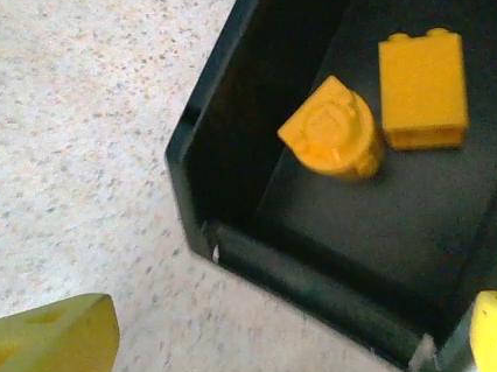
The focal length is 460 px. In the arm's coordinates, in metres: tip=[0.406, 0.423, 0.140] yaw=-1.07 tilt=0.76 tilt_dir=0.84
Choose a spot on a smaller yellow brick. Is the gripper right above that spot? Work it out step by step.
Smaller yellow brick: pixel (422, 83)
Where the gripper would land: (360, 292)
Gap right in the image: about 0.028 m
Gap up in the image: about 0.079 m
Image right, in the arm's axes = (cos(yaw), sin(yaw)) = (cos(-1.07), sin(-1.07)) = (0.480, -0.877)
Image up, in the arm's axes = (-sin(yaw), cos(yaw)) = (0.877, 0.480)
Move = gap right * image right + gap up * image up = 0.028 * (0.480, -0.877) + 0.079 * (0.877, 0.480) = (0.083, 0.013) m
Goal = tip + move = (0.406, 0.423) + (0.083, 0.013) = (0.489, 0.436) m
Length of the move = sqrt(0.083^2 + 0.013^2) = 0.084 m
Lined up (within 0.02 m)? 0.084 >= 0.02, so no
